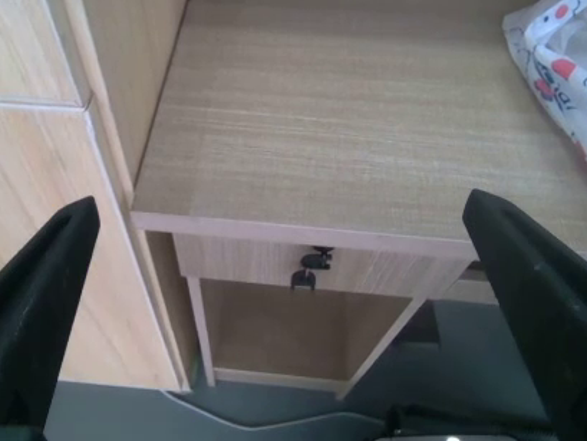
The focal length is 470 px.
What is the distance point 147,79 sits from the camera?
418 mm

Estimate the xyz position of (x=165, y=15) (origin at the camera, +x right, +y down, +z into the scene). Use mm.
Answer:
(-132, -211, 473)

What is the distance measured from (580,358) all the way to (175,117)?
1.379 ft

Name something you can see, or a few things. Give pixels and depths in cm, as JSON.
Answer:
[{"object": "drawer", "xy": [307, 267], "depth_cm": 45.2}]

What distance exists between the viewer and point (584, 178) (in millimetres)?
476

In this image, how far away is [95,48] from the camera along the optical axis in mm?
284

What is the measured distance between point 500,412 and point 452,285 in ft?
2.295

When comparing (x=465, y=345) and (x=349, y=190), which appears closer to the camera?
(x=349, y=190)

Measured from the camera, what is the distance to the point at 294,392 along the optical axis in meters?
1.024

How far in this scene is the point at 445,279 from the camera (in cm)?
51.1

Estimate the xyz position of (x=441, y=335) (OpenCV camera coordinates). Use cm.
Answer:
(34.3, 27.1, 114.8)

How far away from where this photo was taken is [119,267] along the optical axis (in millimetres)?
484

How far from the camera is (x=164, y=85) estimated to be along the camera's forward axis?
47.9 centimetres

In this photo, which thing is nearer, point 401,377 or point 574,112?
point 574,112

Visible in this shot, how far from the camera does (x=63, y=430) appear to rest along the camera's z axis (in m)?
0.920

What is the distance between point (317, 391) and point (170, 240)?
0.630m

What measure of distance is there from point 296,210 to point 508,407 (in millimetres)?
910

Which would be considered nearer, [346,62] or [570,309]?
[570,309]
